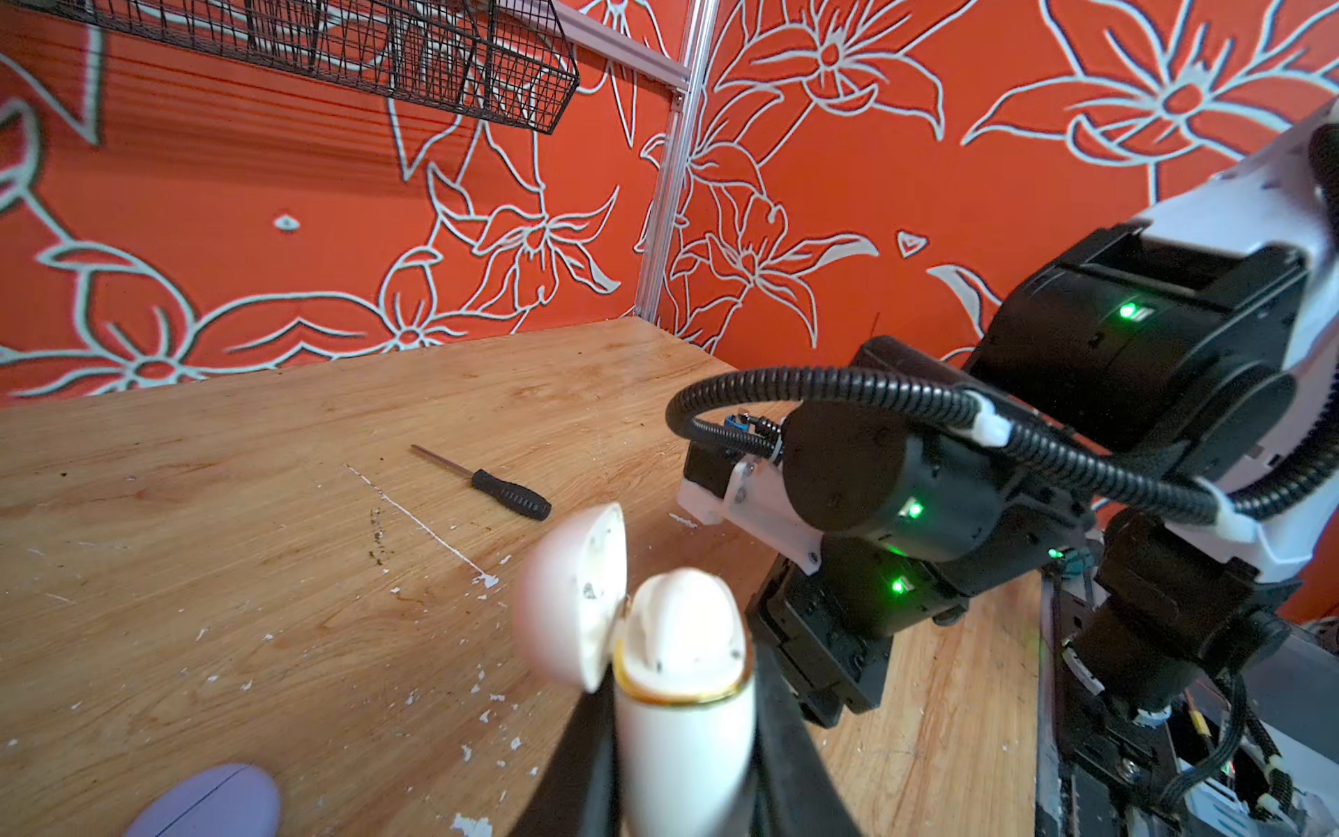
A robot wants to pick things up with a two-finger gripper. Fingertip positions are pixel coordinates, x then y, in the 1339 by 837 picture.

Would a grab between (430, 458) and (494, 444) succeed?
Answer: No

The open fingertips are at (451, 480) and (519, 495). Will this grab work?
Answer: No

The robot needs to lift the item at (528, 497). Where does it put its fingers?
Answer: [[489, 518], [513, 479]]

